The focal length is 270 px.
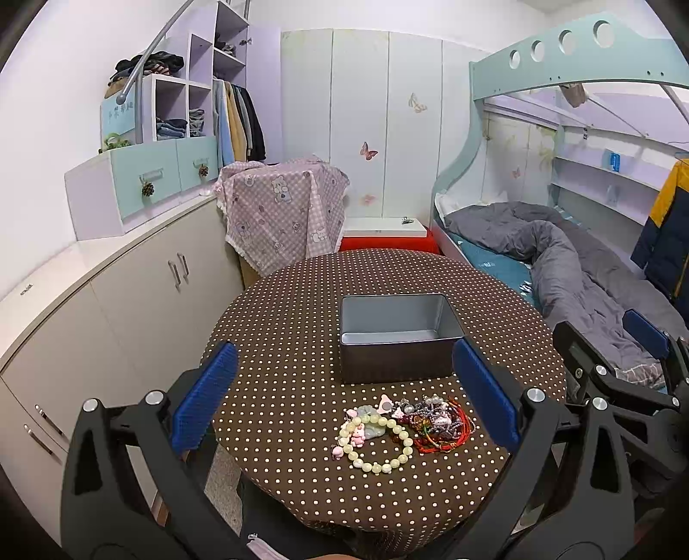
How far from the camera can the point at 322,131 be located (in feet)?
5.48

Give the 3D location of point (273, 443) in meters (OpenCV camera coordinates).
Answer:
(-0.074, 0.181, 0.221)

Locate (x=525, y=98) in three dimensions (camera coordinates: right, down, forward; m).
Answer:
(1.134, -1.058, 1.138)

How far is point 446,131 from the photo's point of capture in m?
1.64

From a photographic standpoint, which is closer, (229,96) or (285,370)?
(285,370)

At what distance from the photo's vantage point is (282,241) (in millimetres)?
1251

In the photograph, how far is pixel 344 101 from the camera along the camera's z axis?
1.57m

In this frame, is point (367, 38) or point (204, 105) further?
point (367, 38)

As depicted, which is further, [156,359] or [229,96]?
[229,96]

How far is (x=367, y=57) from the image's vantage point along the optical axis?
4.635 feet

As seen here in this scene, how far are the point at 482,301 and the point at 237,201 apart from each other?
1.13 m

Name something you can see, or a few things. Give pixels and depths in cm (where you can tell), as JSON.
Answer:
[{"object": "cream bead bracelet", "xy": [377, 446]}, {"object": "grey duvet", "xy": [560, 259], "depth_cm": 80.2}, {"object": "round brown polka-dot table", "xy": [302, 302], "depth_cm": 45.4}]

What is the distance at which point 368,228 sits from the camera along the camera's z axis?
1.73m

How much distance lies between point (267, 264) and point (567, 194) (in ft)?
7.67

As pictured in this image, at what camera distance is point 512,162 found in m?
1.69

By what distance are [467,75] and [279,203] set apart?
5.381 feet

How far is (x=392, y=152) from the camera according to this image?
173.6 centimetres

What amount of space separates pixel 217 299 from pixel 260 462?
1.07 m
